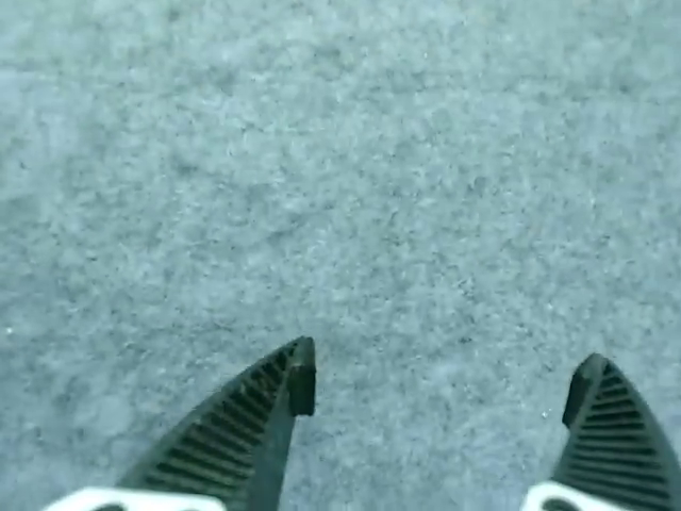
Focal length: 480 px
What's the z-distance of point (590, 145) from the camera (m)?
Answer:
0.179 metres
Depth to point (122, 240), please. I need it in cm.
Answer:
14.9 centimetres
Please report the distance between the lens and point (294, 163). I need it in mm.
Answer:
162 millimetres
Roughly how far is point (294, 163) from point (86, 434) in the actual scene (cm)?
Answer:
10.2 centimetres
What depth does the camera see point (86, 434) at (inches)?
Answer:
5.3 inches
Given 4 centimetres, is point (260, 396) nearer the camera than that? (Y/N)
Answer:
N
